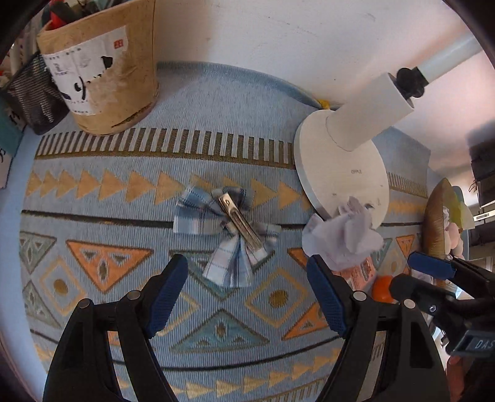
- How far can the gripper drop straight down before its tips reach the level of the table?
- 19 millimetres.
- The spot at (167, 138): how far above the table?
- 0 millimetres.
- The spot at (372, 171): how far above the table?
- 16 millimetres.
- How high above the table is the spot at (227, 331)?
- 0 millimetres.
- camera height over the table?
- 148 millimetres.
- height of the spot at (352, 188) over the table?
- 16 millimetres.
